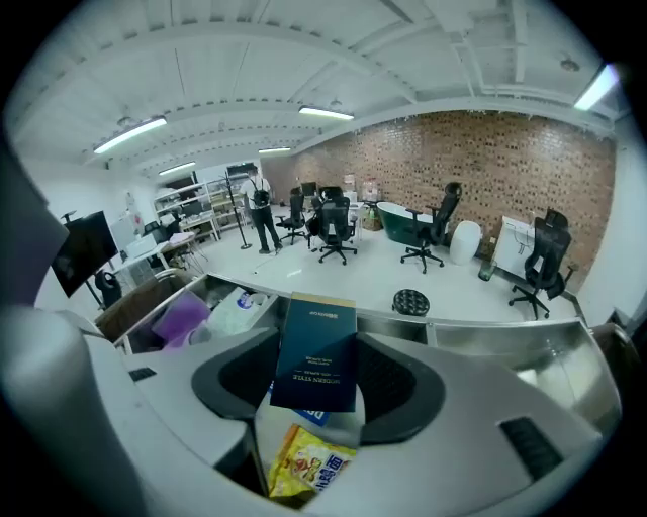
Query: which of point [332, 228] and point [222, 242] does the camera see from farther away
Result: Point [222, 242]
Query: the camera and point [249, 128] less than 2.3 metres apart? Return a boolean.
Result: False
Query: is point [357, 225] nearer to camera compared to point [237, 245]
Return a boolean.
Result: True
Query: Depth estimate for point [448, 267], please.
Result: About 1.93 metres
